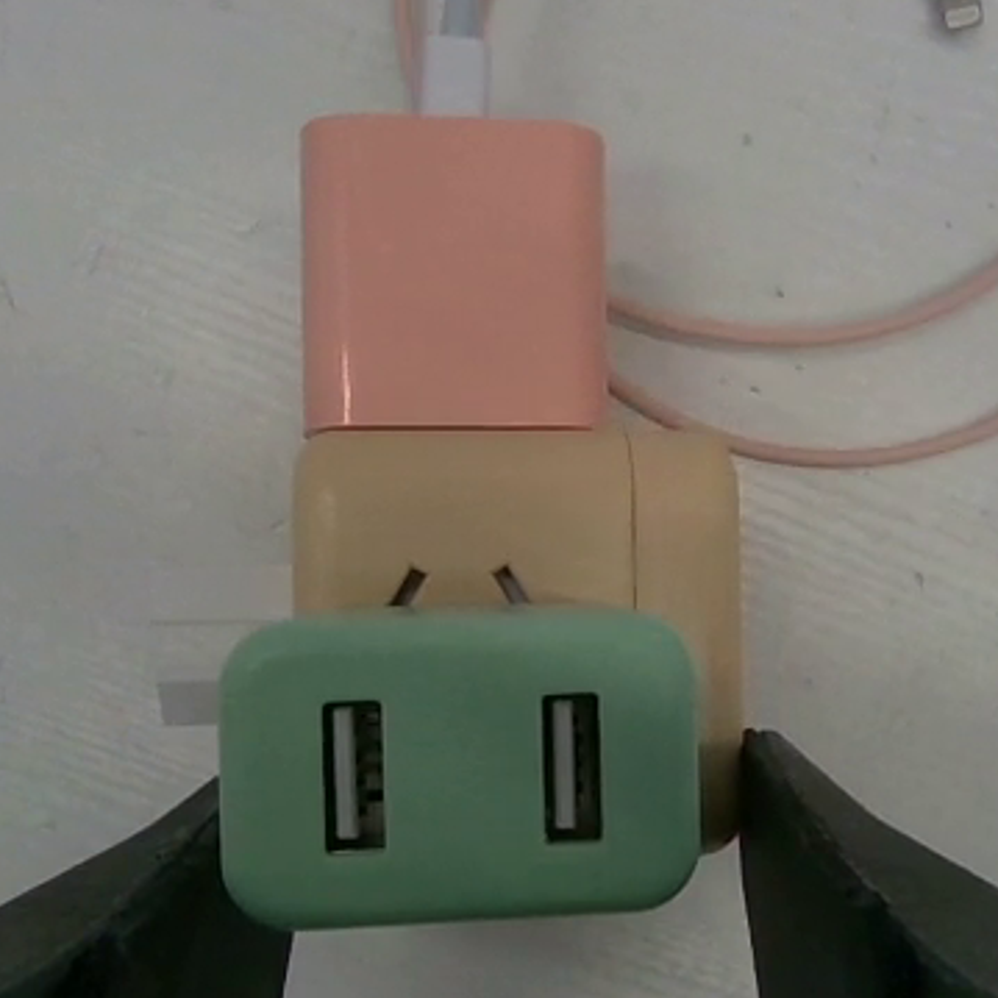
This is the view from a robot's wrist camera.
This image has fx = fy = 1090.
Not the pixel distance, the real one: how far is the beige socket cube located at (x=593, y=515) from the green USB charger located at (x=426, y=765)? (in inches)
About 1.6 in apart.
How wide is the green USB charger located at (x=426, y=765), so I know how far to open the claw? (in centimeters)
Around 2.9 cm, I'd say.
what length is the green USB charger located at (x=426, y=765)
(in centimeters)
Estimated 4.4 cm.
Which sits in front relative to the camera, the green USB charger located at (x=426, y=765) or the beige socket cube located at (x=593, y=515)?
The green USB charger, it seems.
